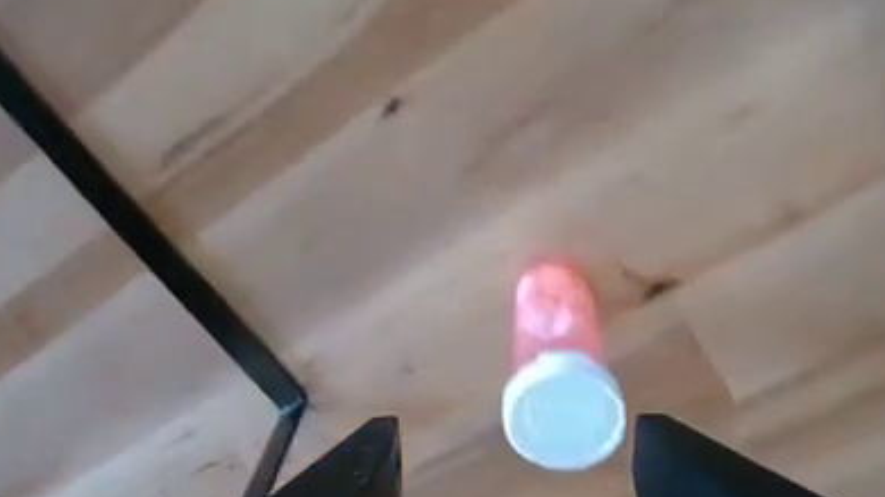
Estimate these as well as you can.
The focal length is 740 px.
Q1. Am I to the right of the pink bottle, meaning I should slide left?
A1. No.

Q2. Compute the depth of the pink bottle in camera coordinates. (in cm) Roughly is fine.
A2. Around 16 cm.

